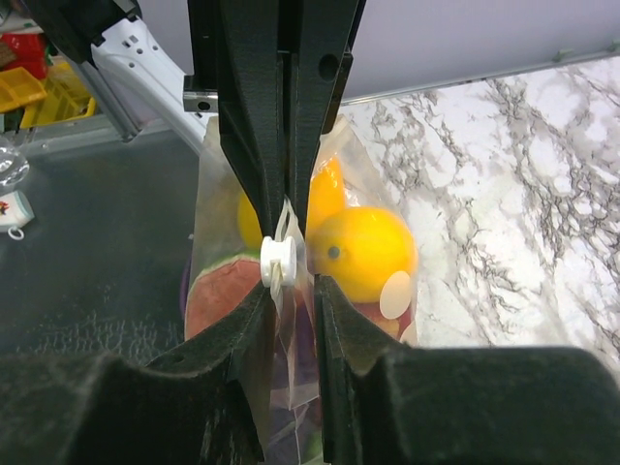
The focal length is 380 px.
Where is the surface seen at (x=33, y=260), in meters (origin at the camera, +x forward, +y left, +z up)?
(0.593, 0.442, -0.039)

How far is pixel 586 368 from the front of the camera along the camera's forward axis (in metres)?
0.032

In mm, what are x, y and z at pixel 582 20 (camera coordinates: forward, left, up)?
(670, -481, 383)

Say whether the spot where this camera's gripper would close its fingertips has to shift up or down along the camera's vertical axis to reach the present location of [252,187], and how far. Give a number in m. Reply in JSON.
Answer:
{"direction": "up", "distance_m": 0.041}

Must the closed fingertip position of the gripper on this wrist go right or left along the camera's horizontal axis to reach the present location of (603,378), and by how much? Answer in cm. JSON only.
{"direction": "right", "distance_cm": 3.0}

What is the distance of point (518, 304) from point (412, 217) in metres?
0.177

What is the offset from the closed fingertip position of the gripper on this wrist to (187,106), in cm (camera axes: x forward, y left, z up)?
(3.8, 5.6, 8.3)

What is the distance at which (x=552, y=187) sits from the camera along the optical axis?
54.3 centimetres

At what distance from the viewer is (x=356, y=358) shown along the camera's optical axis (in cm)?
7.1

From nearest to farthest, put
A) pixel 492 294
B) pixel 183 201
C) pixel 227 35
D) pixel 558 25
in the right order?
pixel 227 35 < pixel 492 294 < pixel 183 201 < pixel 558 25

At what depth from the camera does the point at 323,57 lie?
0.460 feet

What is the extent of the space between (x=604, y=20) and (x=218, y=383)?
91.1 centimetres

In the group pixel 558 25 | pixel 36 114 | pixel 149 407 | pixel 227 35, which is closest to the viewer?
pixel 149 407

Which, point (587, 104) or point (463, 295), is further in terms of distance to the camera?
point (587, 104)

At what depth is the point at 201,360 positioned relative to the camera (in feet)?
0.235

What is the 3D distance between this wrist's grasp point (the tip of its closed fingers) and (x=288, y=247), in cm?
1.6

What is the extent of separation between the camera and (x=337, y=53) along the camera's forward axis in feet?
0.458

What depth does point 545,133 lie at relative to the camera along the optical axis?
0.597 metres

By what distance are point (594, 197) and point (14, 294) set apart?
85.9 centimetres

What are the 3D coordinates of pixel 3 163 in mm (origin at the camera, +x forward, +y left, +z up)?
(674, 557, 129)

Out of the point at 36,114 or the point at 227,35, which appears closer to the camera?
the point at 227,35

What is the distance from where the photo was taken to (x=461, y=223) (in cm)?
53.2

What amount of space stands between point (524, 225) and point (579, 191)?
0.104 metres

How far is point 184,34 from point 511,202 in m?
0.567

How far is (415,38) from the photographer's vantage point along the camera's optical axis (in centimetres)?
65.9

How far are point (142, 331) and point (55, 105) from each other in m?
2.054

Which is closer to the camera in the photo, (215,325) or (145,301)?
(215,325)
